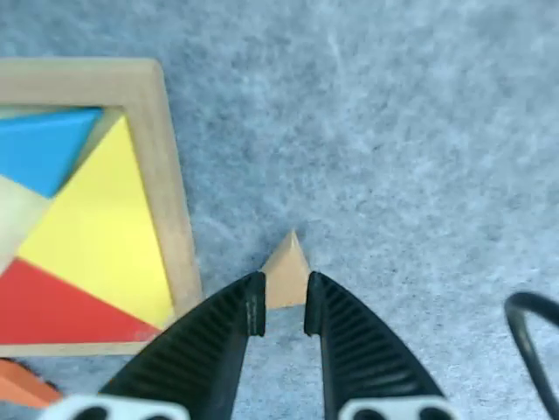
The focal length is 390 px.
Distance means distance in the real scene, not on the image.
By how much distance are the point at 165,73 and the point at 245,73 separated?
0.02 meters

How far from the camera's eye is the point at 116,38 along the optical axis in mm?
109

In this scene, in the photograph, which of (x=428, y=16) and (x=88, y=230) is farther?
(x=88, y=230)

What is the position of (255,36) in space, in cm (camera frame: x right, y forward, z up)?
(-1.0, 10.9, 4.8)

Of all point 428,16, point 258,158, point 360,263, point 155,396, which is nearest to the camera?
point 155,396

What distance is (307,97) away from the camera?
0.390 feet

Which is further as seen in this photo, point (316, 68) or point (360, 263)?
point (360, 263)

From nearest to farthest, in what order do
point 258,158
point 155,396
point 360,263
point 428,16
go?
point 155,396 < point 428,16 < point 258,158 < point 360,263

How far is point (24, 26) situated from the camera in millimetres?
107

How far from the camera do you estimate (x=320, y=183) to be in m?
0.14

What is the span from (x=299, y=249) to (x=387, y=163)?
4.5cm

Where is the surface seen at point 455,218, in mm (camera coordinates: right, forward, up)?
(60, 145, -3)

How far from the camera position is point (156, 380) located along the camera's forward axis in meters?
0.08

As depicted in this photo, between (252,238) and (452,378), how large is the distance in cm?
13.3

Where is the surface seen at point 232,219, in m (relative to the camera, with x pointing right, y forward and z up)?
(-0.022, 0.145, -0.003)

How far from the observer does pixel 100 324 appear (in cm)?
16.4

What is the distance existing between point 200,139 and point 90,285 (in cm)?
7.3

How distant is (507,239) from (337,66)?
3.72 inches

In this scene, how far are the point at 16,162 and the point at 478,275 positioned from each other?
170mm

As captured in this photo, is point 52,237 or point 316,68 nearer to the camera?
point 316,68

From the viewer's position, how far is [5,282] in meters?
0.15

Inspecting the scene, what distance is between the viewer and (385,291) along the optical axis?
0.547 ft

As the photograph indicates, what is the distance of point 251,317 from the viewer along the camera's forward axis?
0.386ft
